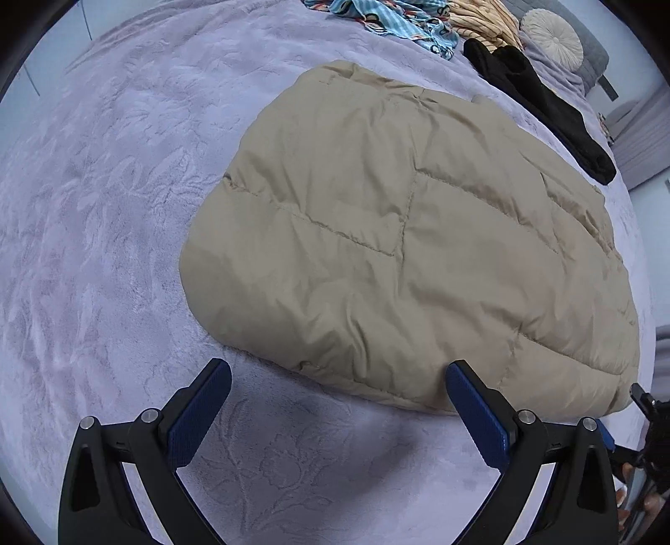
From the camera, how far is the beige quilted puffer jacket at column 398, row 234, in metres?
Around 0.13 metres.
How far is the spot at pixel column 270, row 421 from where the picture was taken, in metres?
Around 0.14 metres.
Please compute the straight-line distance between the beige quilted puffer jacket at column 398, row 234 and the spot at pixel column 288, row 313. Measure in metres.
Around 0.07 metres.
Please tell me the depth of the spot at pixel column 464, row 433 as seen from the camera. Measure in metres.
Around 0.17 metres.
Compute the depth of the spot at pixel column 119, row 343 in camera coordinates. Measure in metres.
Around 0.12 metres.
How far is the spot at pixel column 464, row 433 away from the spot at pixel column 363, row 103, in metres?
Around 0.27 metres.
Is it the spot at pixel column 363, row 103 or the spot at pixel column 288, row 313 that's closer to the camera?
The spot at pixel column 288, row 313.
